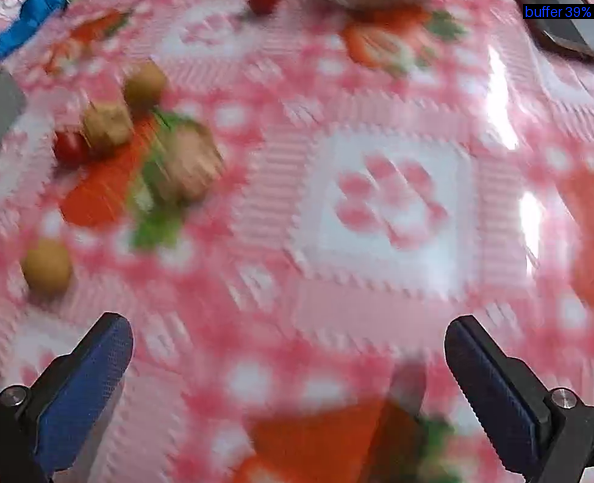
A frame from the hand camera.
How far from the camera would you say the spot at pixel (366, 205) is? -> Around 155 millimetres.
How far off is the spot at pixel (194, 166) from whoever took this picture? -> Around 167 millimetres.
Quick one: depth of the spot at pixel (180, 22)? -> Around 234 millimetres.
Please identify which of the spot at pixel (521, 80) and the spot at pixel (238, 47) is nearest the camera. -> The spot at pixel (521, 80).
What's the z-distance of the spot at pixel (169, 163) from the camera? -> Around 170 millimetres.
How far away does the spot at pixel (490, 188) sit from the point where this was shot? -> Around 153 millimetres.
